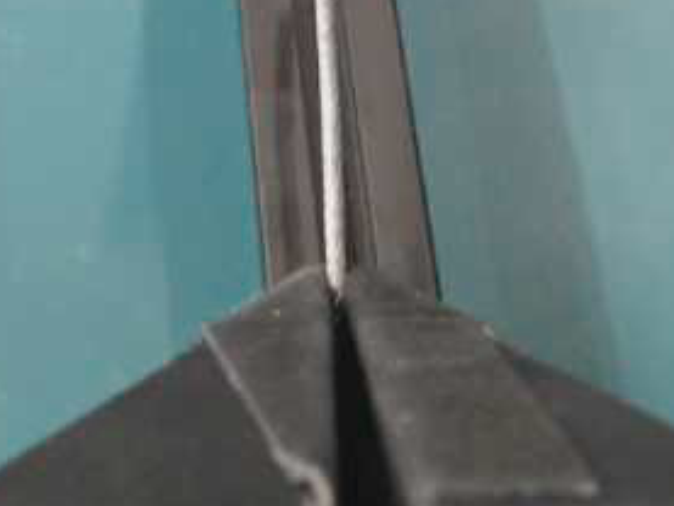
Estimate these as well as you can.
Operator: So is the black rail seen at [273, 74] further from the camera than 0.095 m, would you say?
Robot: yes
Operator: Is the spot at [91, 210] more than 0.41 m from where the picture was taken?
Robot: no
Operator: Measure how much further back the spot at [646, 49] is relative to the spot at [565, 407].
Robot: 0.134 m
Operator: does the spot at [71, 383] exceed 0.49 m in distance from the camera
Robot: no
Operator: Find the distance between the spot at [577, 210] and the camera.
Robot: 0.226 m
